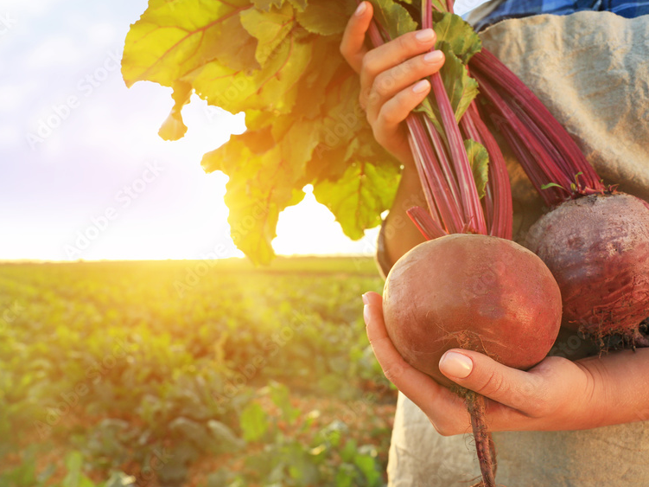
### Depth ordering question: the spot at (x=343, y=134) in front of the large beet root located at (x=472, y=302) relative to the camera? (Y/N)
N

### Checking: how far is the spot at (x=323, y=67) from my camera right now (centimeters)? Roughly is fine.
The camera is 54 centimeters from the spot at (x=323, y=67).

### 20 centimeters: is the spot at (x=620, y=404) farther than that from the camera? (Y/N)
Y

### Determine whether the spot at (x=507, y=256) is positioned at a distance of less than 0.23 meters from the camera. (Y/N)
N

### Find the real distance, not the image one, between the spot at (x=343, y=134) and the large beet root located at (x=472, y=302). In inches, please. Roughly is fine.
Around 9 inches.

